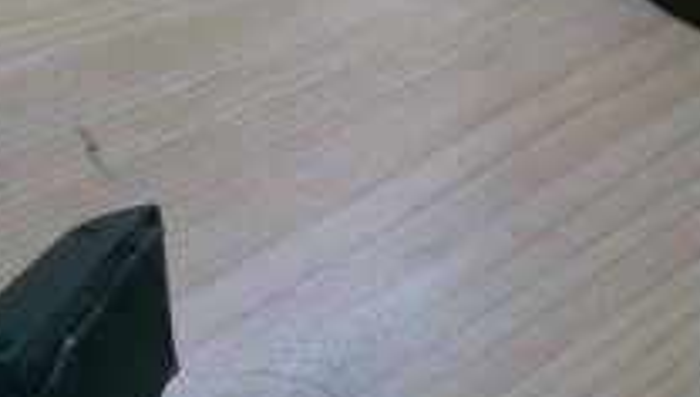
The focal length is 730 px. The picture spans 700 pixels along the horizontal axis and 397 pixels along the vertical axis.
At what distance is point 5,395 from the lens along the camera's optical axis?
6.2cm

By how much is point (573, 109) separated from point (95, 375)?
0.14 meters

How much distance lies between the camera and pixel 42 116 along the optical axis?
0.17 m

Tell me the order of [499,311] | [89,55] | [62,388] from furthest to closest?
[89,55] > [499,311] > [62,388]

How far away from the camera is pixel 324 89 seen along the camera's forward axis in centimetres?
17.5

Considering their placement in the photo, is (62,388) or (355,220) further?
(355,220)

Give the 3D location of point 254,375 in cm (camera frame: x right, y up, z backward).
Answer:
(-1.9, -3.5, -14.4)

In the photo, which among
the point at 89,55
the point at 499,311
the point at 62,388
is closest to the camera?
the point at 62,388

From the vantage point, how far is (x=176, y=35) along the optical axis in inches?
7.05

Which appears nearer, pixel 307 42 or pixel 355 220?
pixel 355 220

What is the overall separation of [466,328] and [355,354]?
2.4cm

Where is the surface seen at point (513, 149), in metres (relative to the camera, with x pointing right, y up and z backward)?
(0.039, 0.012, -0.172)

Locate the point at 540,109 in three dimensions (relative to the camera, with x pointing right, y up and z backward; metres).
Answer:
(0.046, 0.022, -0.177)

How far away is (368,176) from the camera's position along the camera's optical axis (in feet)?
0.54

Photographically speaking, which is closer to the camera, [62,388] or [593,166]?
[62,388]

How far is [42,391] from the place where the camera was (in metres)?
0.06

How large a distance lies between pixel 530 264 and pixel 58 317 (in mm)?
112

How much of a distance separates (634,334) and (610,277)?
0.01 metres

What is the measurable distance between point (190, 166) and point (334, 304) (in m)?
0.04

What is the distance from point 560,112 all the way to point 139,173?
0.10 m

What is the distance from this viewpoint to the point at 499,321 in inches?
6.00

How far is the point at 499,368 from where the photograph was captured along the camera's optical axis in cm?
14.8

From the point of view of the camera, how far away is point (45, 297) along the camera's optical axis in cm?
7.2
